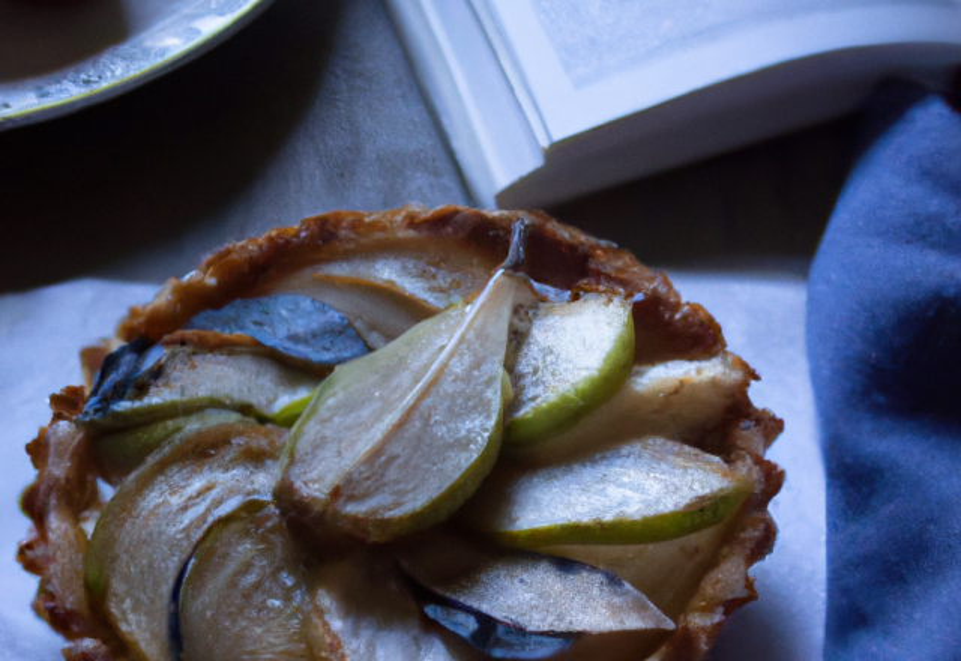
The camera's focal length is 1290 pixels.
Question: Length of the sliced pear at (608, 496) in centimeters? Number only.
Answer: 5.7

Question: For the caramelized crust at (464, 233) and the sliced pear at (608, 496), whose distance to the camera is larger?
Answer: caramelized crust

